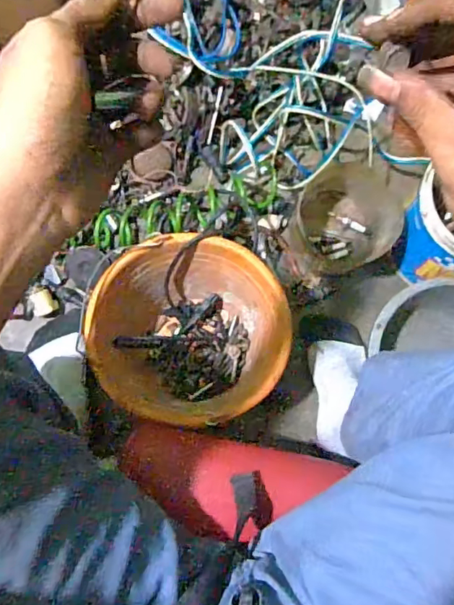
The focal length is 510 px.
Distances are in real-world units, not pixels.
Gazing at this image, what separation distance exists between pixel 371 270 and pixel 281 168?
0.226 meters

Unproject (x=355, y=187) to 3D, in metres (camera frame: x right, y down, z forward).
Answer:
(0.209, -0.184, 0.848)

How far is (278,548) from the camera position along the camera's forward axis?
1.619ft

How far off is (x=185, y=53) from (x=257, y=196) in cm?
23.2

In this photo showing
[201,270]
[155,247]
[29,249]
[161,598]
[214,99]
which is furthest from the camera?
[214,99]

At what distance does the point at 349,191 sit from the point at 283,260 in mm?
157

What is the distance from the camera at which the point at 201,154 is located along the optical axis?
2.804 feet

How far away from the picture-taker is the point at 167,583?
1.412 ft

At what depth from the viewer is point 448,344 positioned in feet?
2.717

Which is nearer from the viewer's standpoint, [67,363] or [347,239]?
[67,363]

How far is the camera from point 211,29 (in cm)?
80.3

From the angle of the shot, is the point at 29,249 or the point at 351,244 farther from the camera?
the point at 351,244

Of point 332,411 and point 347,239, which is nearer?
point 332,411

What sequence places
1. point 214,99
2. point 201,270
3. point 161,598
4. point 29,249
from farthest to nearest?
point 214,99 → point 201,270 → point 161,598 → point 29,249

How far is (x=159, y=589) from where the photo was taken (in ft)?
1.390

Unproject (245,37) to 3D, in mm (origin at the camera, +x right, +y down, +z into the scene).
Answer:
(29, -400, 813)

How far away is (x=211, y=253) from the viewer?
2.330 ft

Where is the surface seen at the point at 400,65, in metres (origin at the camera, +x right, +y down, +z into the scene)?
(0.085, -0.114, 0.259)

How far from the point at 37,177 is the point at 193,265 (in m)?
0.499

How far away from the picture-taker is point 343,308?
2.711 ft

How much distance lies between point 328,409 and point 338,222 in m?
0.311

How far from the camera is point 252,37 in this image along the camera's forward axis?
2.677 feet

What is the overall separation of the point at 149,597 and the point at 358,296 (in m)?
0.562
